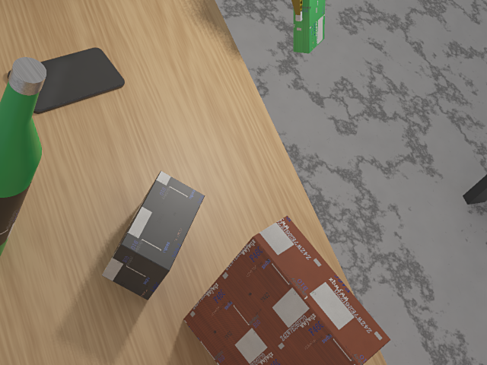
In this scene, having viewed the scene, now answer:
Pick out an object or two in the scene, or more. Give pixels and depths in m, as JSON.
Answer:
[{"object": "box", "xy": [154, 236], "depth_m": 0.955}]

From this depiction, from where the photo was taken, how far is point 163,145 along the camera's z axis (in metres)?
1.145

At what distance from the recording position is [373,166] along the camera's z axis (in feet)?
7.803

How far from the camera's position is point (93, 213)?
103.2cm

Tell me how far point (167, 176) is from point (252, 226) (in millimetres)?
171

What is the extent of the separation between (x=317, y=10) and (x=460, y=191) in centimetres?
132.9

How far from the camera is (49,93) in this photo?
43.31 inches

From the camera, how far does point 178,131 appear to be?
1.173 m

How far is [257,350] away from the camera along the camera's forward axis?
919 millimetres

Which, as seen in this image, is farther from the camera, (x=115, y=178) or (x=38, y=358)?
(x=115, y=178)

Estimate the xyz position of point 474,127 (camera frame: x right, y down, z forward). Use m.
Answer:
(0.767, -0.183, 2.705)

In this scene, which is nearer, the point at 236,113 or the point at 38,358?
the point at 38,358

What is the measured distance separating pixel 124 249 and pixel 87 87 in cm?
30.1

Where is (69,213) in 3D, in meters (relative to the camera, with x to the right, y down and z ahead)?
(-0.217, 0.038, 1.017)

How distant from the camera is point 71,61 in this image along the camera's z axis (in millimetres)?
1149

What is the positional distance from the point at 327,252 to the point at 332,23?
1.667m

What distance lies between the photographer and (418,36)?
9.413ft

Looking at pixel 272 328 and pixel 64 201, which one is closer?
pixel 272 328
